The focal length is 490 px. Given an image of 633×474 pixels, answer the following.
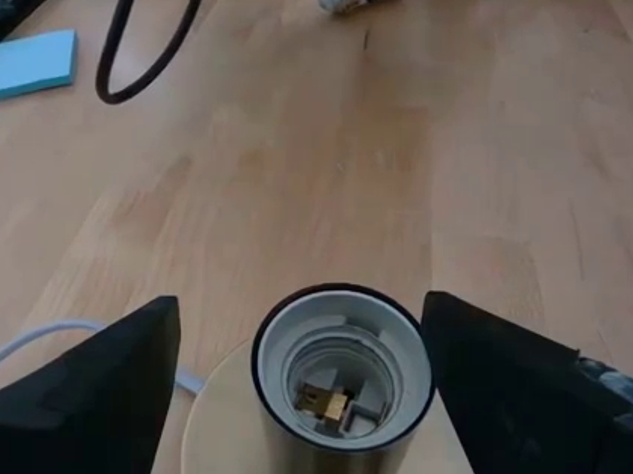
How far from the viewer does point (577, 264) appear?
0.221 m

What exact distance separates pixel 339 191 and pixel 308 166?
25 millimetres

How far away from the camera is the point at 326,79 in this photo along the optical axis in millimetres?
315

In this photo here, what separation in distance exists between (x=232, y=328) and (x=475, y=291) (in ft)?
0.333

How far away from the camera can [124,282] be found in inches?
8.36

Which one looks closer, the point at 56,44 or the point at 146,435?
the point at 146,435

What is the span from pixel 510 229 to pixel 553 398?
0.173 m

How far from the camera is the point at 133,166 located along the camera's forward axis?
263mm

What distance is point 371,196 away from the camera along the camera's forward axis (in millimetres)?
247

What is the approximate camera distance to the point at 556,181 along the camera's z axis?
0.254 m

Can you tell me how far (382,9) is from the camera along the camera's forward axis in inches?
14.71

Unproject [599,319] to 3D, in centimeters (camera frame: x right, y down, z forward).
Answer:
(10.9, 3.2, 20.4)

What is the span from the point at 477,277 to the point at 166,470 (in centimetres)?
14.5

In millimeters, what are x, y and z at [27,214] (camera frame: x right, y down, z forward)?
(-152, -12, 239)

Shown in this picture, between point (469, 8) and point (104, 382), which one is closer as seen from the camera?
point (104, 382)

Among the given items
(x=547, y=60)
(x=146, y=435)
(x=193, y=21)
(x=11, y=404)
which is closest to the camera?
(x=11, y=404)

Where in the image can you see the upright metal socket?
(342, 370)

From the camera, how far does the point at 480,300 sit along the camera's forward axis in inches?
8.23
